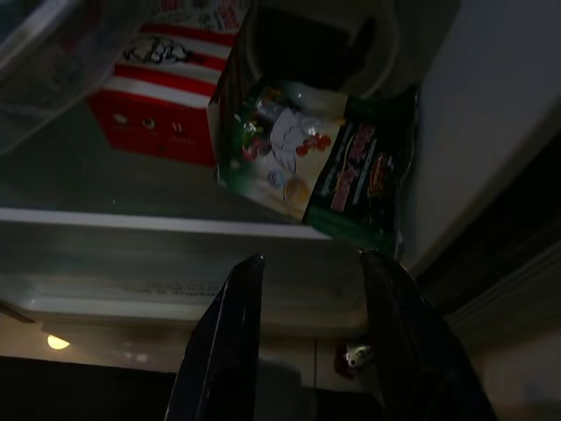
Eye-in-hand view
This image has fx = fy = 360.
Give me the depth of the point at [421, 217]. About 28.7 centimetres.
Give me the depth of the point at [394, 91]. About 35.2 centimetres.
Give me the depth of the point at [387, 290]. About 8.5 centimetres.
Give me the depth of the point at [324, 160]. About 31.7 centimetres.
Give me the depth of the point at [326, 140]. About 32.4 centimetres.
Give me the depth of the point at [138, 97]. About 29.0 centimetres.
